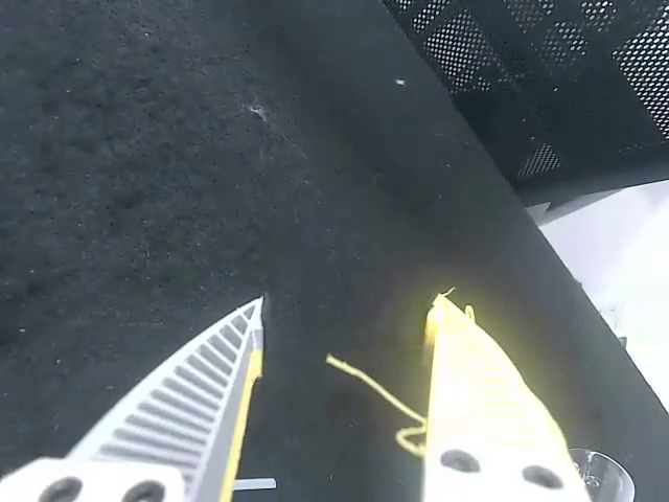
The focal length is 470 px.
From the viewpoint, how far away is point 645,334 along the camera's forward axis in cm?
131.2

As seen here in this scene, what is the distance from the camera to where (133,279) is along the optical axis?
18.3cm

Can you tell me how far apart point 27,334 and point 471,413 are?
0.462 ft

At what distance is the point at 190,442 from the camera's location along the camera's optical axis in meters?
0.084

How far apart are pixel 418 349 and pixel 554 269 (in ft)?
0.650

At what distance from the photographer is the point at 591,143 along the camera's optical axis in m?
0.407

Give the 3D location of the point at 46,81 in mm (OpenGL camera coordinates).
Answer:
(-113, 67, -196)

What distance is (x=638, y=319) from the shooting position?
1370mm

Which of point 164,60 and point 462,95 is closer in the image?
point 164,60

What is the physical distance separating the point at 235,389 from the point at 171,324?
94 mm

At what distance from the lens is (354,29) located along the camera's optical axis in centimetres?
36.4

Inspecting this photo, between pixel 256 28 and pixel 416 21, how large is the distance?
7.95 inches

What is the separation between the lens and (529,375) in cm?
31.1

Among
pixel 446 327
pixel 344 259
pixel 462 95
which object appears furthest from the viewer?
pixel 462 95

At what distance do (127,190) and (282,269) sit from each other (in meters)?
0.077

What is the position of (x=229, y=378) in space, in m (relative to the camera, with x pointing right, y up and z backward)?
(-0.020, -0.028, -0.101)

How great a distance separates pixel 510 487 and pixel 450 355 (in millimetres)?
38

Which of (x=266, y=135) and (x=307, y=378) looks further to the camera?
(x=266, y=135)

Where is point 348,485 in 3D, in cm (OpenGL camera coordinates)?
(1.1, -10.2, -20.1)

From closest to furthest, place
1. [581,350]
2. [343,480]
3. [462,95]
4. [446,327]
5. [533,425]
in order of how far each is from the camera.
1. [533,425]
2. [446,327]
3. [343,480]
4. [581,350]
5. [462,95]

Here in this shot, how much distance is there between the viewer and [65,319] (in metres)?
0.164

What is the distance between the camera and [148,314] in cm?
18.1

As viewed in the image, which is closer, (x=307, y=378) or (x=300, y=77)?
(x=307, y=378)
